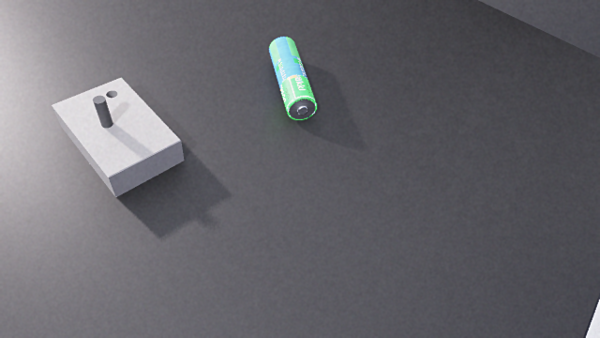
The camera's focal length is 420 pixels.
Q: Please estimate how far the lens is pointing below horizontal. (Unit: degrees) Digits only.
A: 51
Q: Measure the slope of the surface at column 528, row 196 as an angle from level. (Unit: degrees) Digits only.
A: 0
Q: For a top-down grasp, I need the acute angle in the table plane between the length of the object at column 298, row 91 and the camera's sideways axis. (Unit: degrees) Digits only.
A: 77
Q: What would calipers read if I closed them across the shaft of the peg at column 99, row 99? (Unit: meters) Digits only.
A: 0.007
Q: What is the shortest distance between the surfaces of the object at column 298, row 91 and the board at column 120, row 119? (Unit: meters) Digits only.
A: 0.076
